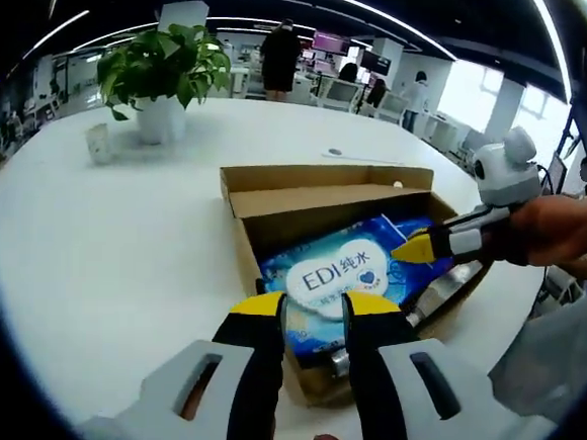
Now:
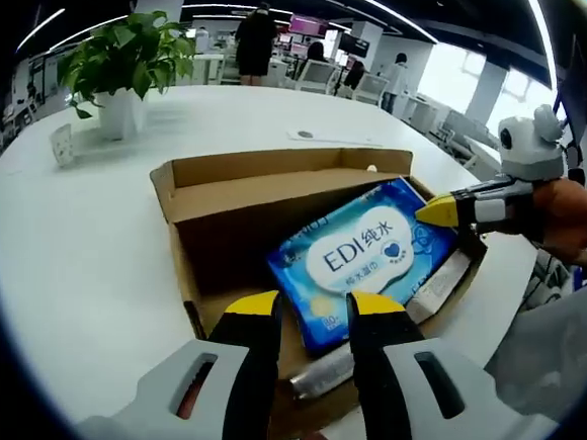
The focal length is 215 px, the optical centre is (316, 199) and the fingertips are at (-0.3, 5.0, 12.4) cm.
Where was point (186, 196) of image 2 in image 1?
[241, 199]
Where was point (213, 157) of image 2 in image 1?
[256, 167]
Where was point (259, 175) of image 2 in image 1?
[299, 186]
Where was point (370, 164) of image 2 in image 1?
[396, 180]
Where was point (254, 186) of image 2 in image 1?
[298, 194]
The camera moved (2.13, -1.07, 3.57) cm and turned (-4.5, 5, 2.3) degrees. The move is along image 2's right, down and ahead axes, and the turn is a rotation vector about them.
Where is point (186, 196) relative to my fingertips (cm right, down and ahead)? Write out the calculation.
Match in image 1: (241, 199)
Lens distortion: too large to triangulate
Estimated depth ≈ 20.0 cm
Right of the camera ≈ -13.9 cm
Down from the camera ≈ -0.3 cm
From the fingertips = (right, down, depth) - fingertips = (-13.9, -0.3, 20.0) - (-0.3, 5.0, 12.4) = (-13.6, -5.3, 7.6) cm
Between the fingers? no
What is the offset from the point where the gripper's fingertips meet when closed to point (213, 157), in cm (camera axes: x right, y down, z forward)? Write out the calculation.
Match in image 1: (256, 167)
Lens distortion: too large to triangulate
Estimated depth ≈ 26.8 cm
Right of the camera ≈ -14.3 cm
Down from the camera ≈ -5.8 cm
From the fingertips = (right, down, depth) - fingertips = (-14.3, -5.8, 26.8) - (-0.3, 5.0, 12.4) = (-14.0, -10.8, 14.4) cm
Between the fingers? no
